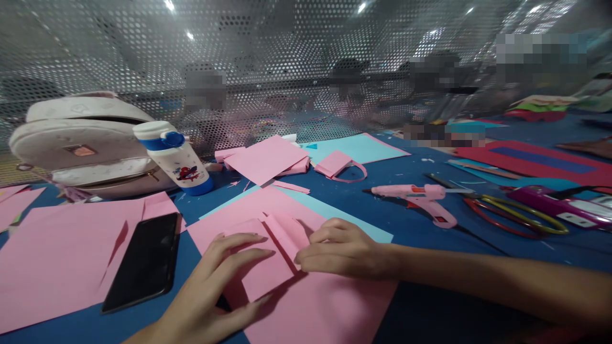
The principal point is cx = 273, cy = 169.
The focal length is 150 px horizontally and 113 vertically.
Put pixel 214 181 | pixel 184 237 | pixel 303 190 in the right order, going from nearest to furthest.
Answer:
pixel 184 237
pixel 303 190
pixel 214 181

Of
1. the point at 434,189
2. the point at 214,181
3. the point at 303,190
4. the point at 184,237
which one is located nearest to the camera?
the point at 434,189

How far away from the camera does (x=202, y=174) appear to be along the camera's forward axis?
34.3cm

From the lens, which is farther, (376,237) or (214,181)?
(214,181)

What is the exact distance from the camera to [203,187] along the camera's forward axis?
1.202 ft

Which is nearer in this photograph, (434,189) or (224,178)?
(434,189)

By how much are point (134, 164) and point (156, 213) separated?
0.473 feet

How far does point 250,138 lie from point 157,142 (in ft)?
1.234

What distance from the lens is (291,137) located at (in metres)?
0.497

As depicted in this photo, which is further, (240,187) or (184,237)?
(240,187)

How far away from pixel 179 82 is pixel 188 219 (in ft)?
3.185

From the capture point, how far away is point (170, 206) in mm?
340

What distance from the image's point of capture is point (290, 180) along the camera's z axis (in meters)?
0.399

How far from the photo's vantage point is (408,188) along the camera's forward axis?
0.870ft

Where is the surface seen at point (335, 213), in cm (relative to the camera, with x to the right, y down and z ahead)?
(12.4, 11.7, 29.5)

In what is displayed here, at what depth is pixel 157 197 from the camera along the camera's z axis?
0.342m

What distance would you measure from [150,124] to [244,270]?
32.4cm

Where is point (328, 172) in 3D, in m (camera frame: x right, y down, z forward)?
(0.142, 0.010, 0.382)

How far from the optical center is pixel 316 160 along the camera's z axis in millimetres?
461

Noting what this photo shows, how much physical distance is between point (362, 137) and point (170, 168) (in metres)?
0.659

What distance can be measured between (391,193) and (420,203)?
0.044m

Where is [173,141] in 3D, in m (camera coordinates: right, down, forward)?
(-0.175, -0.065, 0.260)

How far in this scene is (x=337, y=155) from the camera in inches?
16.60
